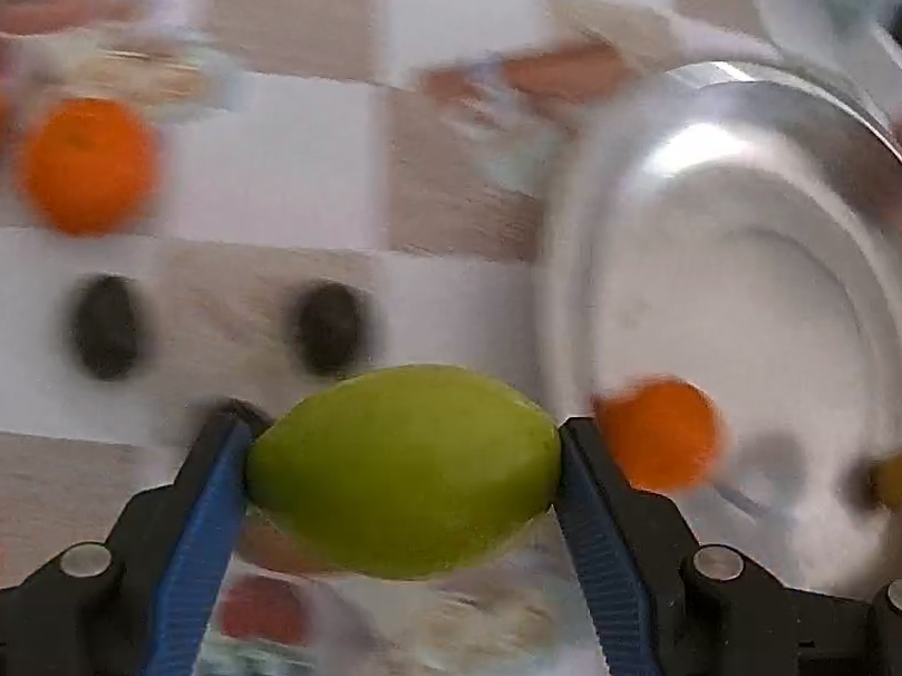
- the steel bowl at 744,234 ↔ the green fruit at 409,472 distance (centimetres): 20.5
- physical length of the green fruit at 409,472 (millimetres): 50
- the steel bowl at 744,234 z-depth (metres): 0.249
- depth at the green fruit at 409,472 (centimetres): 10.2
